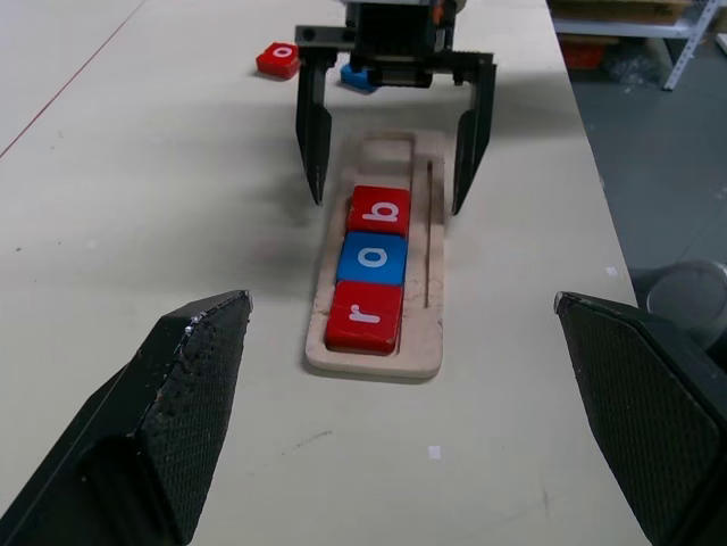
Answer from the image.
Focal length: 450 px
Q: Grasp planning: width of the blue block seen at <372, 256> (inches)?
A: 1.2 inches
Q: Give me the depth of the blue block seen at <372, 256>. Report lengths in inches.
A: Its depth is about 8.5 inches.
